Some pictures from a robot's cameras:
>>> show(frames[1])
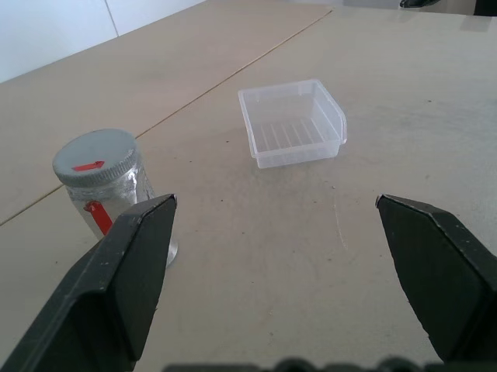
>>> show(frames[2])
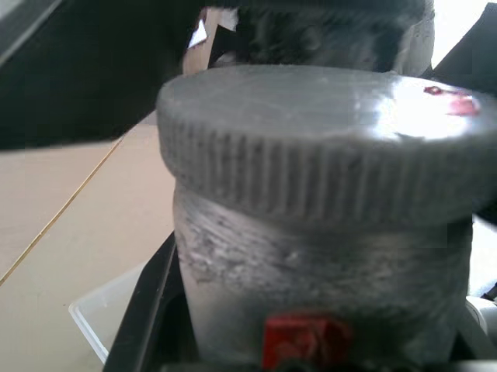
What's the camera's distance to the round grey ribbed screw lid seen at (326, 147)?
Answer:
That's 0.049 metres.
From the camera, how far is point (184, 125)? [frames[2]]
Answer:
It's about 0.056 metres away.
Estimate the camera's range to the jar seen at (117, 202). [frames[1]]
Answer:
0.195 metres, roughly.
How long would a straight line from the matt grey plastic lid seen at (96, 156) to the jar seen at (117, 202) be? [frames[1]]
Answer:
They're about 0.032 metres apart.
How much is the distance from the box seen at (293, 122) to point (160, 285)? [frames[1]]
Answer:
I get 0.314 metres.
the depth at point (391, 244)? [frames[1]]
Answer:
It's roughly 0.094 metres from the lens.
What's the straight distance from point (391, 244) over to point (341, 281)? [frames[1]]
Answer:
Roughly 0.135 metres in a straight line.
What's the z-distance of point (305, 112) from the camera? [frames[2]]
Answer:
I'd say 0.057 metres.
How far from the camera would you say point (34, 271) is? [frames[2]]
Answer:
Somewhere near 0.305 metres.
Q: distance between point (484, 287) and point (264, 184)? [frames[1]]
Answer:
Roughly 0.242 metres in a straight line.
